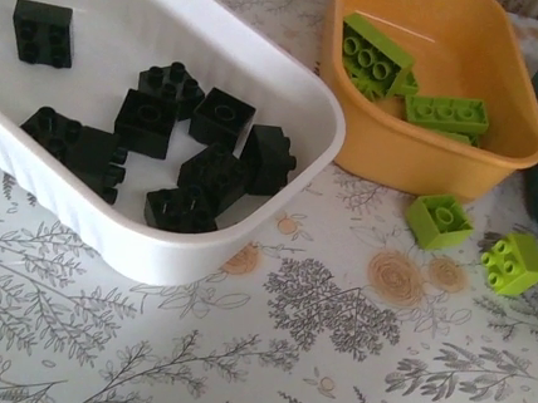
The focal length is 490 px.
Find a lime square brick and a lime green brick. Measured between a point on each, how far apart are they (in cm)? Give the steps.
Lime square brick: pixel (448, 114), depth ≈ 39.7 cm
Lime green brick: pixel (516, 265), depth ≈ 31.6 cm
Gap across the image ≈ 12.2 cm
Depth gap = 39.7 - 31.6 = 8.1 cm
Distance = √(gap across the image² + depth gap²) = √(12.2² + 8.1²) = 14.6 cm
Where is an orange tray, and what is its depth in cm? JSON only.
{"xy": [443, 18], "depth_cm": 46.8}
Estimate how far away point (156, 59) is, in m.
0.345
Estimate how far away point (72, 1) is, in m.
0.340
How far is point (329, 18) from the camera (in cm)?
37.1
